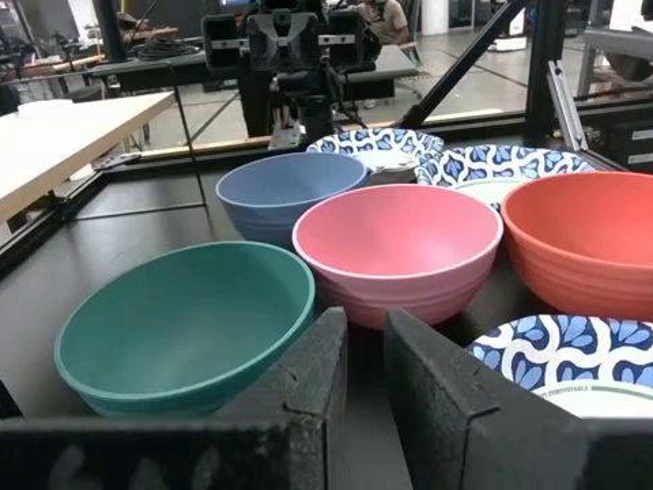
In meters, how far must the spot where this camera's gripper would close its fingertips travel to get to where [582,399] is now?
0.225

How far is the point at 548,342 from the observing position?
0.256 meters

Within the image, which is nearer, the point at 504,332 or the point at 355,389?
the point at 504,332

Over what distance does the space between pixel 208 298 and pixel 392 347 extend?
0.261 m

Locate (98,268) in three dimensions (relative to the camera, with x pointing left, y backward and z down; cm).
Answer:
(24.7, -47.4, 2.6)

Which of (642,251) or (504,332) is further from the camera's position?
(642,251)

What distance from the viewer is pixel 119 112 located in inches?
17.32

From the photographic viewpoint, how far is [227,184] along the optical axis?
461 millimetres

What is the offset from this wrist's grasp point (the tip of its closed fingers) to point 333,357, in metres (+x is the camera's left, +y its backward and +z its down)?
(0.008, 0.033, -0.001)

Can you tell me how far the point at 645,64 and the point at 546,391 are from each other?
368.1cm

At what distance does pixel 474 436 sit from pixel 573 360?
0.791ft

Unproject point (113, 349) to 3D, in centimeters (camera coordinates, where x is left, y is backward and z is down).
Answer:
(13.8, -28.2, 6.7)

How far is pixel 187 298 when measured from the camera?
327 millimetres

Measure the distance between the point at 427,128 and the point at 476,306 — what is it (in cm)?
47.5

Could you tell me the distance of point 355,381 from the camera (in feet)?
1.014

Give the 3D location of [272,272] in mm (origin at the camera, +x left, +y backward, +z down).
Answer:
(39, -318, 20)

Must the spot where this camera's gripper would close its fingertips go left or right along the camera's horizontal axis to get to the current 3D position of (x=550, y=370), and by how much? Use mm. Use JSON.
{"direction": "right", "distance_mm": 122}

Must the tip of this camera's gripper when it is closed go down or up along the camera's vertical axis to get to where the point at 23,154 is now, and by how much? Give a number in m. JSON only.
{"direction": "up", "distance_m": 0.087}

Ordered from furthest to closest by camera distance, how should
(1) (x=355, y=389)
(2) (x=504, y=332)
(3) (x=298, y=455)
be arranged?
(1) (x=355, y=389) > (2) (x=504, y=332) > (3) (x=298, y=455)

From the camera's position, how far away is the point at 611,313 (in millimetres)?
275

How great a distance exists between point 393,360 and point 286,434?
0.061 metres

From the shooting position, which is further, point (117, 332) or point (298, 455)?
point (117, 332)

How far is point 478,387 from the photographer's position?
6.6 cm

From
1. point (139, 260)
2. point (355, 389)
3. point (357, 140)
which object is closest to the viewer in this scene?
point (355, 389)

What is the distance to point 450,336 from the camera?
322 millimetres

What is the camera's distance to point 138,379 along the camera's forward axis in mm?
286

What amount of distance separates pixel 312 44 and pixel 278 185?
17.6cm
